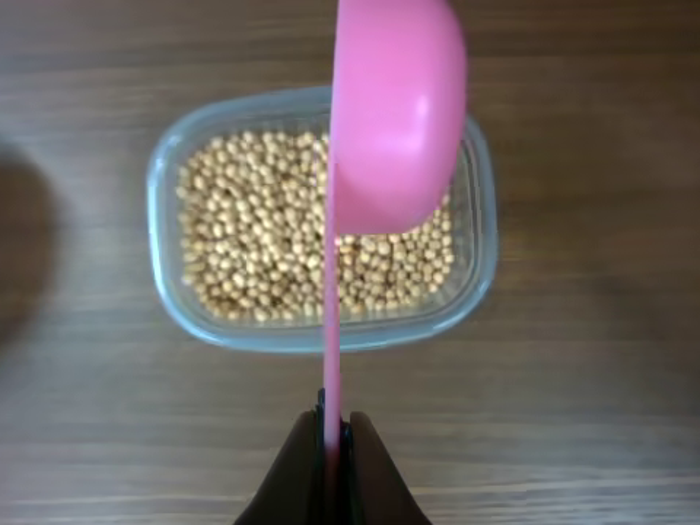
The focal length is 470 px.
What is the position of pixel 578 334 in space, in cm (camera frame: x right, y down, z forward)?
(13.7, 4.3, 28.7)

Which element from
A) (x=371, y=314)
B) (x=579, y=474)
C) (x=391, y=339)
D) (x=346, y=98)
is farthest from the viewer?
(x=579, y=474)

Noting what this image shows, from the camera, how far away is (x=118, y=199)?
290 millimetres

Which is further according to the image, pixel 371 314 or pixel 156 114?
pixel 156 114

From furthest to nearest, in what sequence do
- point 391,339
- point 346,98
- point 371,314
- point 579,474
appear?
1. point 579,474
2. point 371,314
3. point 391,339
4. point 346,98

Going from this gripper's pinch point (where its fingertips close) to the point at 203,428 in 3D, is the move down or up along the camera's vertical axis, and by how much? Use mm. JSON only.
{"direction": "down", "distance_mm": 67}

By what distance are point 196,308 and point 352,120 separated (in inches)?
5.66

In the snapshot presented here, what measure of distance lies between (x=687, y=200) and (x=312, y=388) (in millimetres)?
252

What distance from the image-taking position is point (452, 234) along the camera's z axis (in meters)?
0.250

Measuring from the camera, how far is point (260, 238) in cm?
23.3

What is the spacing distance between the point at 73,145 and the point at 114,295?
0.098 m

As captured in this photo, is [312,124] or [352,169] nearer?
[352,169]

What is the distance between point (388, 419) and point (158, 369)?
145mm

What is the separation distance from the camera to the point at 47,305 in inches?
11.40

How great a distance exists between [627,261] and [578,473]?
130mm

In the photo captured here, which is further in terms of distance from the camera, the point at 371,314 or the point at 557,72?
the point at 557,72

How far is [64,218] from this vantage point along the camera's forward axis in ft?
0.951

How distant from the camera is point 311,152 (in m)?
0.243

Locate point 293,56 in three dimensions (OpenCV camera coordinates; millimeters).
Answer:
(-35, -128, 290)

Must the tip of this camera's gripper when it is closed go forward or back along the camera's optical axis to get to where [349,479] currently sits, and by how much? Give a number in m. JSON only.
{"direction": "back", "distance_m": 0.025}

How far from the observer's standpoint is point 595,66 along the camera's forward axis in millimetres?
289

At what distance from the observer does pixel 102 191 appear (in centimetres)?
29.0

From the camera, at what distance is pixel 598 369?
0.287 meters

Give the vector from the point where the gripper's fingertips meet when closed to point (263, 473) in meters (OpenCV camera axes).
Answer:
(-0.050, 0.095, 0.193)

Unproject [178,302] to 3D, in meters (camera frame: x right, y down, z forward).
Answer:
(-0.079, 0.019, 0.216)

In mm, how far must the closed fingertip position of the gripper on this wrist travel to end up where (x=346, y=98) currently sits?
72

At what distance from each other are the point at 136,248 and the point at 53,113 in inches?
4.02
